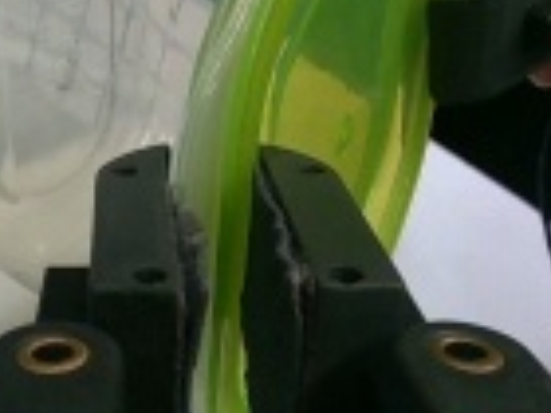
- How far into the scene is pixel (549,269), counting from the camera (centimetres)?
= 56.1
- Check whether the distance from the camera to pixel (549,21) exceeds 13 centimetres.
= yes
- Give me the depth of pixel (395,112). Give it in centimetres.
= 18.8
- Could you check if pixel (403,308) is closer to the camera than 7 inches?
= yes
